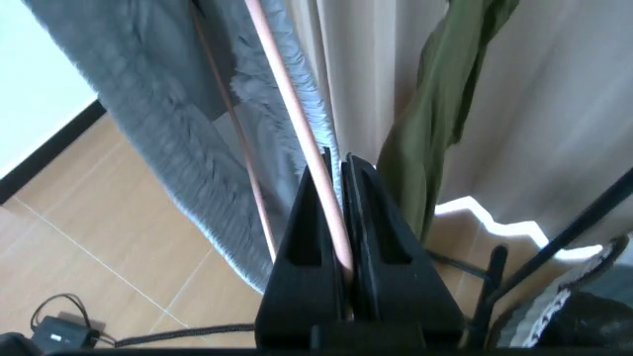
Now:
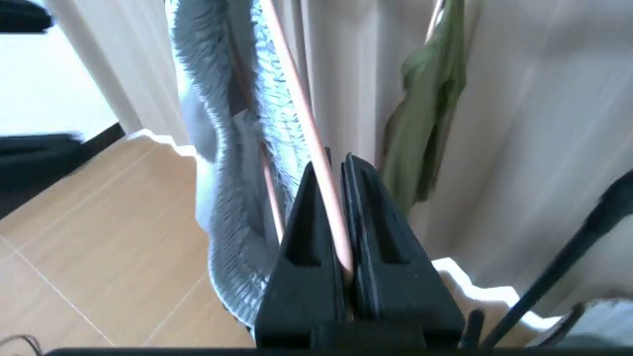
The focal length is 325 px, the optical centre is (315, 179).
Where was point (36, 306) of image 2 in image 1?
[71, 267]
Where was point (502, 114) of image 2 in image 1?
[543, 37]
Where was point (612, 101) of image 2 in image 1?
out of view
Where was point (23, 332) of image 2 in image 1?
[64, 291]
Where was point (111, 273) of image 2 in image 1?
[135, 232]
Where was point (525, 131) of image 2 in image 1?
[568, 54]
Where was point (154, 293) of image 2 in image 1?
[180, 248]
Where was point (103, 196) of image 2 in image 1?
[115, 158]
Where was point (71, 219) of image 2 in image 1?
[88, 183]
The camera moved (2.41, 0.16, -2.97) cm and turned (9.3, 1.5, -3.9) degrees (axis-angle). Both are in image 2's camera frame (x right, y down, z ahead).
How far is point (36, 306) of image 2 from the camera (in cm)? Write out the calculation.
In image 1: (71, 267)
Lens distortion: small
With the camera's turn undone = (71, 267) rotated by (-9.3, -1.5, 3.9) degrees = (35, 310)
Shift in y = 310 - 306 = 4 px, too small to triangulate
Estimated depth ≈ 117.8 cm
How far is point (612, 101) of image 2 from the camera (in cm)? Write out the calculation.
In image 1: out of view, so can't triangulate
Estimated depth ≈ 47.1 cm
